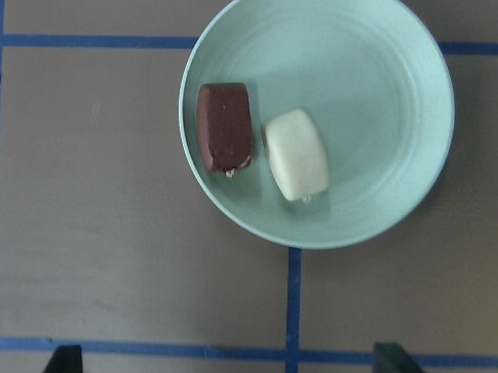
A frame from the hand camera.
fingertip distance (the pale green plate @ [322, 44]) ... 11.0 inches
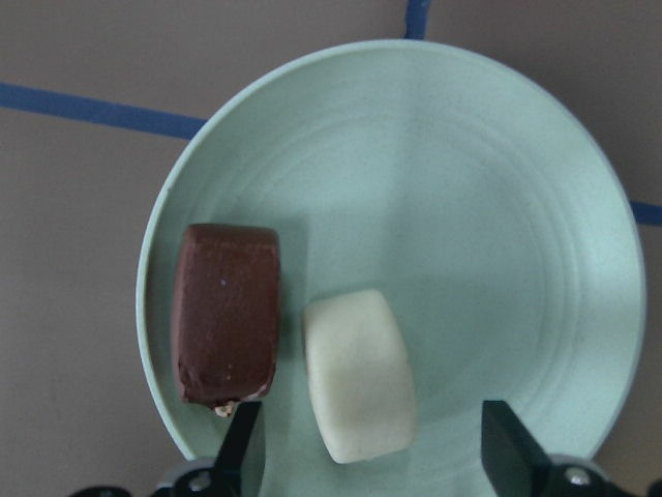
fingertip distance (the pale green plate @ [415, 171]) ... 4.1 inches
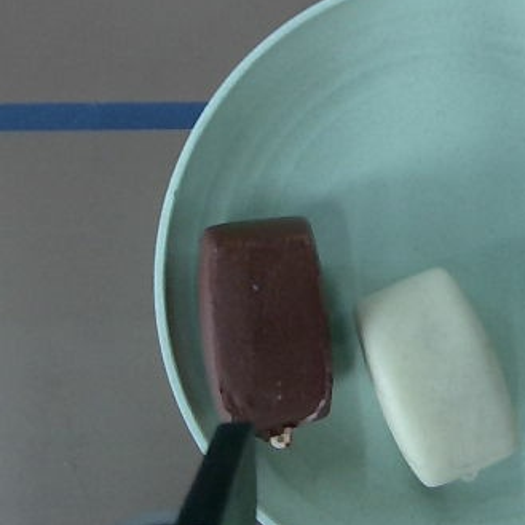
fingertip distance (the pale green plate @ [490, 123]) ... 5.1 inches
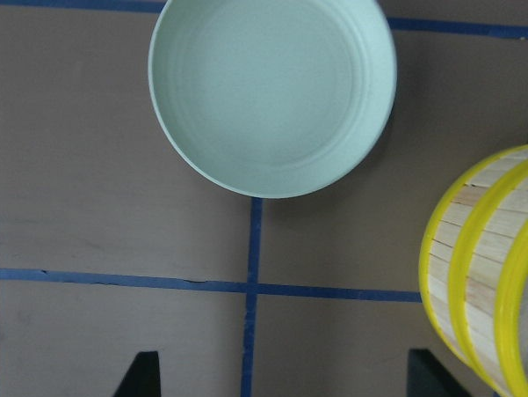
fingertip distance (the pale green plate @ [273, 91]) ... 9.7 inches
